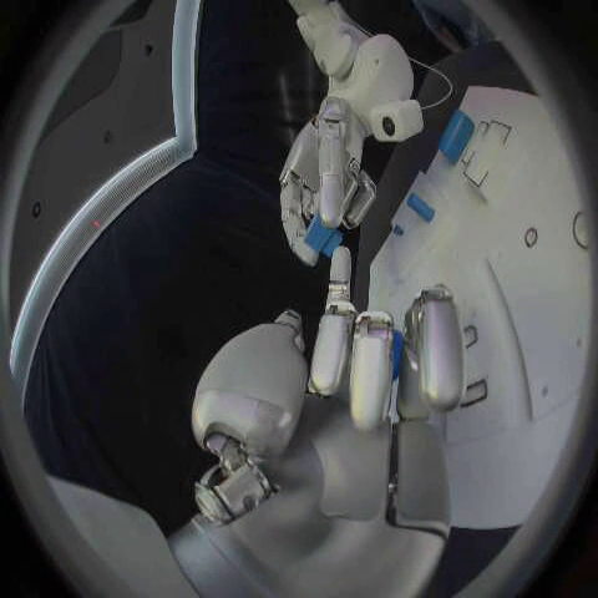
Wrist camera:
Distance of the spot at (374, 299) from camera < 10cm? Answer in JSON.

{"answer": false}

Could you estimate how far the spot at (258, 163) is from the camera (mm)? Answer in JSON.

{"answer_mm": 1115}

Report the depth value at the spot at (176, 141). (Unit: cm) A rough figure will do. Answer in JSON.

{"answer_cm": 93}

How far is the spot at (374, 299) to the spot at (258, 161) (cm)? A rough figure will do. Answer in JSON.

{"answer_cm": 119}

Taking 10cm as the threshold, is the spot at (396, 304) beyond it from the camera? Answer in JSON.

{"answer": true}

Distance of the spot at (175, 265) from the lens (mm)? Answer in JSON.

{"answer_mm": 702}

